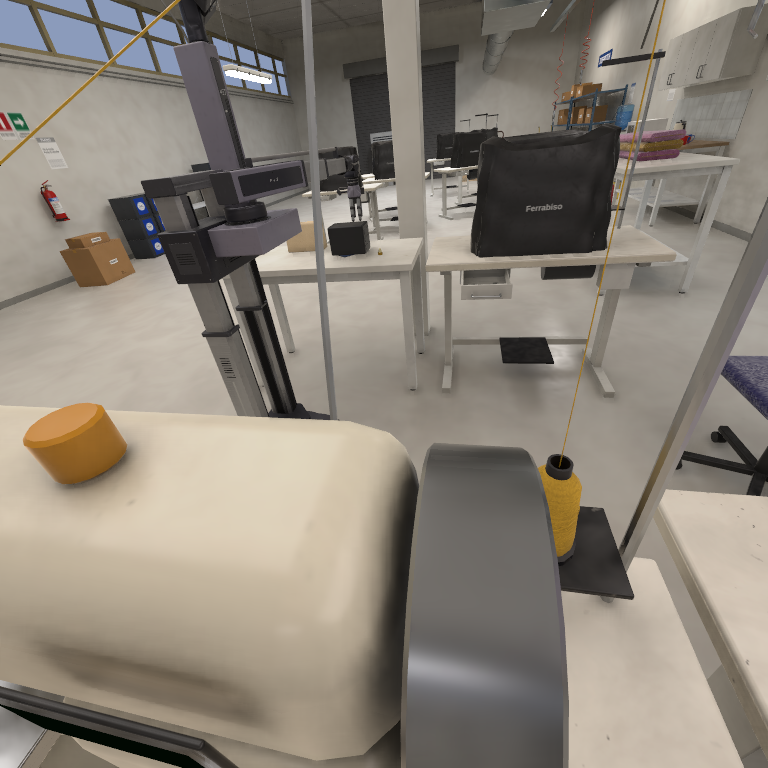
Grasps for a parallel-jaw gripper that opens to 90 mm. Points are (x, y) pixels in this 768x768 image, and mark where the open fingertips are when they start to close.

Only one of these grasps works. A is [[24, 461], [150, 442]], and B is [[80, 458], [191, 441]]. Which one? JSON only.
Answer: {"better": "A", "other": "finger_hits_object"}

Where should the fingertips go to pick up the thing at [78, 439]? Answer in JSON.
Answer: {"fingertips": [[8, 497], [151, 416]]}

